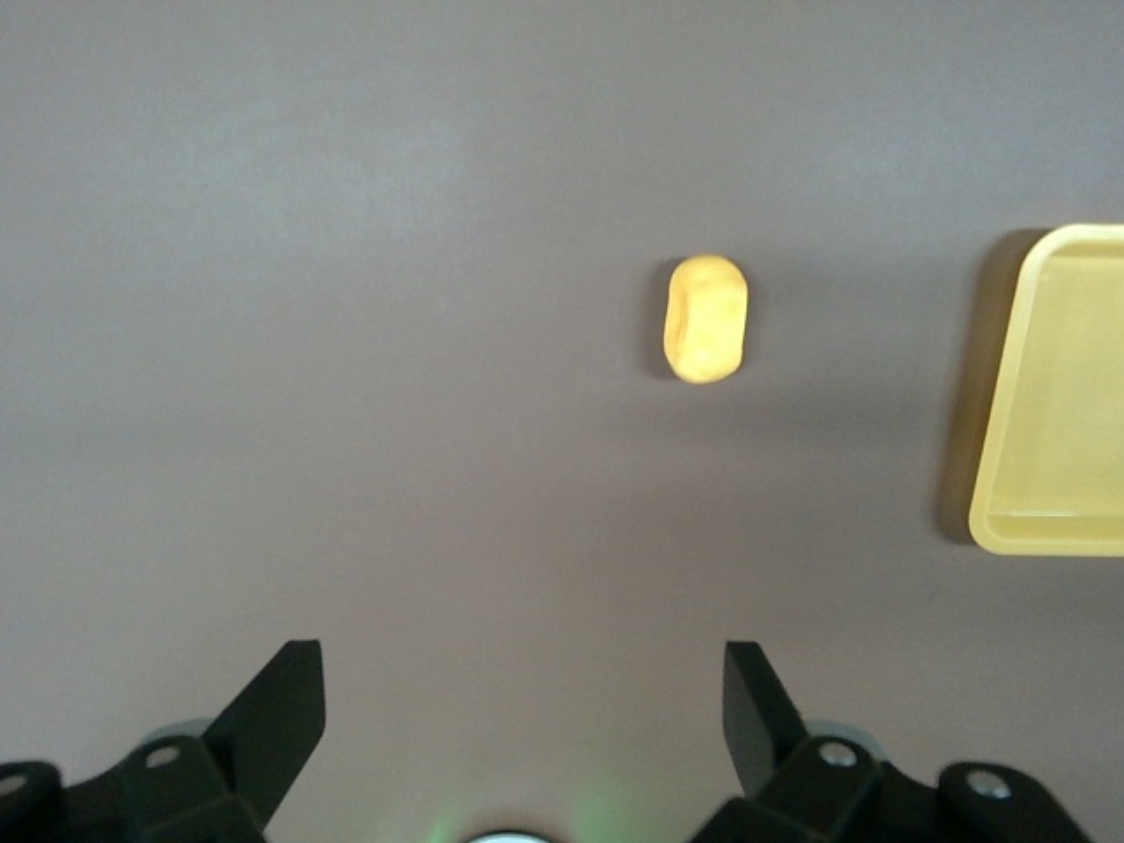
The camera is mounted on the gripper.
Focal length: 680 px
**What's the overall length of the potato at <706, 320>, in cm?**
9.1cm

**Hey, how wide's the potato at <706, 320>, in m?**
0.056m

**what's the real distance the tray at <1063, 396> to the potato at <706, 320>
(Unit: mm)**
302mm

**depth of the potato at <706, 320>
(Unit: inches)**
18.5in

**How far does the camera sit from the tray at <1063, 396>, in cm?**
52.9cm

